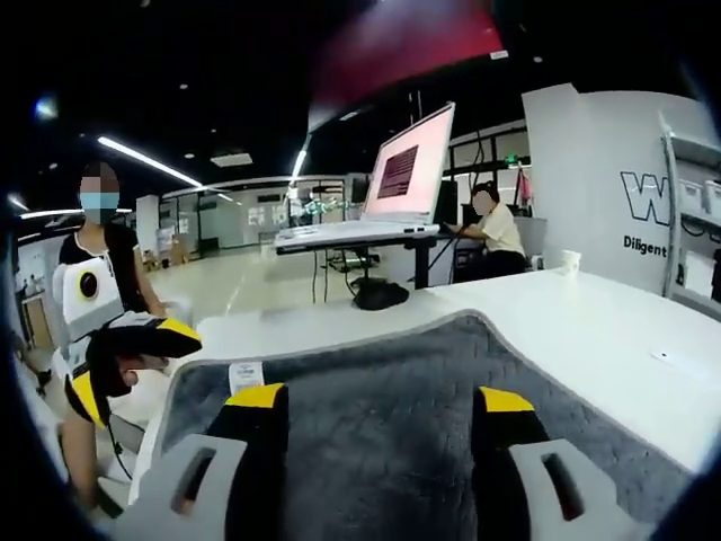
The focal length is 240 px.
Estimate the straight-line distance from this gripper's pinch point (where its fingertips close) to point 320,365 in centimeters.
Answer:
10.3

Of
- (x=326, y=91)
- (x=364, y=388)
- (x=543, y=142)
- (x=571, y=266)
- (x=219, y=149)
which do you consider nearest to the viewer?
(x=364, y=388)

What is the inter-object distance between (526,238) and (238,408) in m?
2.517

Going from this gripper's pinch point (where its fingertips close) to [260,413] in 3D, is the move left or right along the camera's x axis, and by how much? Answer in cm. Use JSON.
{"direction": "left", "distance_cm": 5.7}

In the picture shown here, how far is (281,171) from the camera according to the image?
4.839 meters

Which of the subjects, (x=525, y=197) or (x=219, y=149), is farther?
(x=219, y=149)

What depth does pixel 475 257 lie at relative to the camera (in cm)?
195.3

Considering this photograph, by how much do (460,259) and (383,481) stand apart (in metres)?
2.050

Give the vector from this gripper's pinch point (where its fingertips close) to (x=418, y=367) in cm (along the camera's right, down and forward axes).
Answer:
(3.1, 2.8, 8.8)

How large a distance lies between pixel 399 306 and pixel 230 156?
525.6 centimetres

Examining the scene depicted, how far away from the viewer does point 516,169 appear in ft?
8.917

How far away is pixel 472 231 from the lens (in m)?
1.957

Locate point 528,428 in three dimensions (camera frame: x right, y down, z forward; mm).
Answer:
(57, 55, 61)

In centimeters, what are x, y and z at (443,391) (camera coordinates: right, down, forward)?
(5.8, 9.4, 18.1)

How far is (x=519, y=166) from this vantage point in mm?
2556

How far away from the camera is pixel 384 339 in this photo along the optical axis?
0.785ft

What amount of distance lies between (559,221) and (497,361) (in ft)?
8.123

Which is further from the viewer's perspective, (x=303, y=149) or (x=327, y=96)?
(x=303, y=149)

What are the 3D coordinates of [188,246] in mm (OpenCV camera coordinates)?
(-4499, -846, 4413)

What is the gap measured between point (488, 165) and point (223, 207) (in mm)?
5554

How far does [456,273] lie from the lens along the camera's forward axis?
198.8 cm

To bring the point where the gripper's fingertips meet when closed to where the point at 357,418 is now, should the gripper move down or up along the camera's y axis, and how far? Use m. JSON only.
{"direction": "down", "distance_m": 0.046}

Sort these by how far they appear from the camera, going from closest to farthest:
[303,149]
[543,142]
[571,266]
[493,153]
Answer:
1. [571,266]
2. [543,142]
3. [493,153]
4. [303,149]

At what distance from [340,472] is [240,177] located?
19.706 ft

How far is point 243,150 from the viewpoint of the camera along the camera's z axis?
3745 millimetres

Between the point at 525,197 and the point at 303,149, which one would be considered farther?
the point at 303,149

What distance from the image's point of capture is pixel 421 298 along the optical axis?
0.430 m
